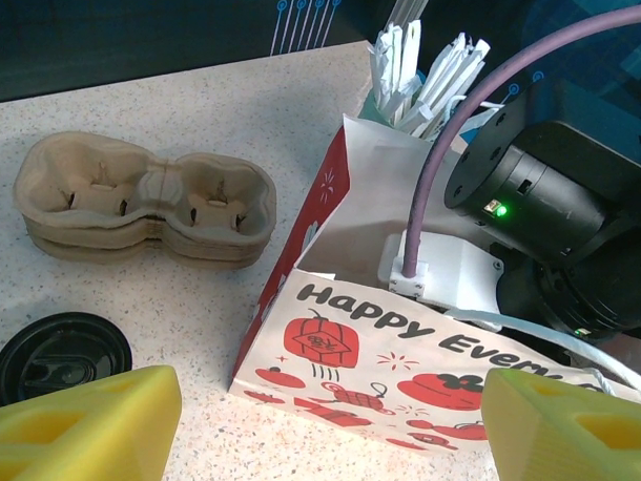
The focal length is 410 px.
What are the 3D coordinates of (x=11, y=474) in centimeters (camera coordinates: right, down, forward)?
(-4.3, 3.2, 5.7)

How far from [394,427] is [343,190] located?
22.7 cm

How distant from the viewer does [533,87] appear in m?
0.174

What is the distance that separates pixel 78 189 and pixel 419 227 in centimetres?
33.1

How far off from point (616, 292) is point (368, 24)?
0.721m

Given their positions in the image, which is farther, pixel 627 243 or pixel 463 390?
pixel 463 390

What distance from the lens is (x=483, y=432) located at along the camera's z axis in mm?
285

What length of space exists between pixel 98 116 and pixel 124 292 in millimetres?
243

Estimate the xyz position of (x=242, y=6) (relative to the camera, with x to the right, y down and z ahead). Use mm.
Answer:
(-109, -327, 566)

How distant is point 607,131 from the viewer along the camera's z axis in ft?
0.514

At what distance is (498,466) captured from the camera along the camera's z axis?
0.281 ft

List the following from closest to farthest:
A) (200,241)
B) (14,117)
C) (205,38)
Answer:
(200,241), (14,117), (205,38)

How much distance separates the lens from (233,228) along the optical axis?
16.44 inches

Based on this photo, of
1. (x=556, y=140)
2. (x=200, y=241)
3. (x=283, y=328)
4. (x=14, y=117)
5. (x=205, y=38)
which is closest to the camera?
(x=556, y=140)

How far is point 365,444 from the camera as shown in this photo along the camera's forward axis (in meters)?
0.395

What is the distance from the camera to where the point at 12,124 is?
18.15 inches

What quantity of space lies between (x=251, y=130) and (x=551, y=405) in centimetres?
55.0

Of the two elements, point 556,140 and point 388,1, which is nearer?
point 556,140

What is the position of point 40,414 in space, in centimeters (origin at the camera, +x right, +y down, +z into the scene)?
(-4.8, 3.0, 7.0)

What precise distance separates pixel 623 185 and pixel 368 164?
12.7 centimetres

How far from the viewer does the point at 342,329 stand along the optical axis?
8.35 inches

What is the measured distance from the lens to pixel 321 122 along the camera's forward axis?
2.050ft

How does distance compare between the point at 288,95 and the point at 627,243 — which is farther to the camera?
the point at 288,95
